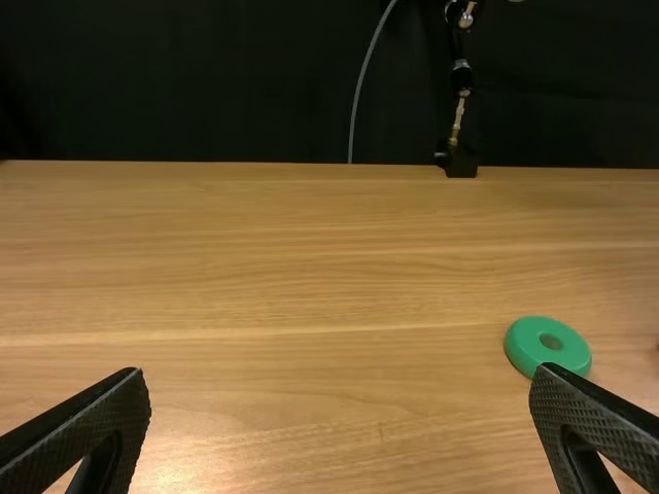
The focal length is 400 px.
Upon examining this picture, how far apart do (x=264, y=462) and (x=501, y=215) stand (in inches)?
15.87

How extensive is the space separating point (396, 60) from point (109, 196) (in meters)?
0.45

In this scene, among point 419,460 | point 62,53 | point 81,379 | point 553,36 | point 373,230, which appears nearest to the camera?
point 419,460

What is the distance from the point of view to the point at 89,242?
392 millimetres

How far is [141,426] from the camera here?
0.08m

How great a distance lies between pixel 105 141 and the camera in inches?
24.59

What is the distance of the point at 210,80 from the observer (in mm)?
601

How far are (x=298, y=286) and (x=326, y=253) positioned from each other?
0.06m

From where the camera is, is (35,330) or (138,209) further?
(138,209)

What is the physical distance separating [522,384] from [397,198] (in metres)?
0.29

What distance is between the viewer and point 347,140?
677 millimetres

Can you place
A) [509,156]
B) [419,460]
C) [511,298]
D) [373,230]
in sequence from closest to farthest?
[419,460]
[511,298]
[373,230]
[509,156]

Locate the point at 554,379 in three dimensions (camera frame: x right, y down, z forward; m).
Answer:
(0.041, 0.025, 0.074)

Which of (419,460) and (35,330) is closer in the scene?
(419,460)

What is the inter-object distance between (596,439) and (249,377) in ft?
0.78

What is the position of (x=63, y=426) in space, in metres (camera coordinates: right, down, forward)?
(-0.042, 0.028, 0.062)

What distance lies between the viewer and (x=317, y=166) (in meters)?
0.59

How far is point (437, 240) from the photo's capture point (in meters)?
0.44

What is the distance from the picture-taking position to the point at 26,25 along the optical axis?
0.54 meters

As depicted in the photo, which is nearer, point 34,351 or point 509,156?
point 34,351

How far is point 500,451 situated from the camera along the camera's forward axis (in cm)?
23.6

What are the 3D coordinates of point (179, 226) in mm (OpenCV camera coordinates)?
(-163, -19, 427)

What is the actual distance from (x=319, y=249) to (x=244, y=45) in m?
0.36
